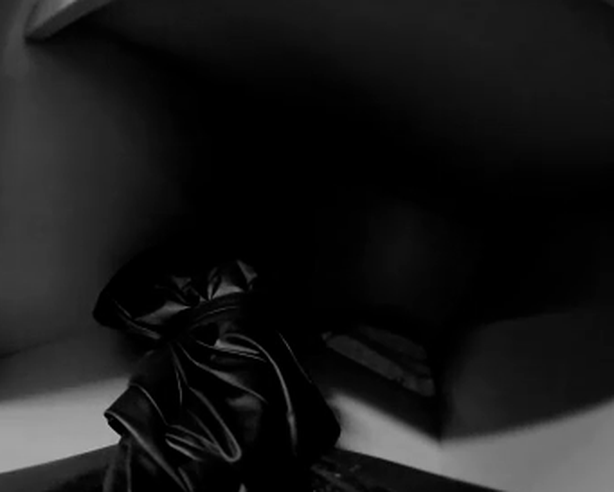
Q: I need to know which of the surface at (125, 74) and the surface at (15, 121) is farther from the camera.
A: The surface at (125, 74)
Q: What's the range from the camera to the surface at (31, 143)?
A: Approximately 85 mm
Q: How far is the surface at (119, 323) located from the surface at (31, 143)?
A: Approximately 100 mm
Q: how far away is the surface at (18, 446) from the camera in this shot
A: Approximately 56 mm
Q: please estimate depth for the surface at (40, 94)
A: Approximately 80 mm
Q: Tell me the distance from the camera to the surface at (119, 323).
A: Approximately 106 mm
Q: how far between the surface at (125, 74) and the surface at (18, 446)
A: Approximately 198 mm
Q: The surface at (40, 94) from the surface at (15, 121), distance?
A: Approximately 17 mm
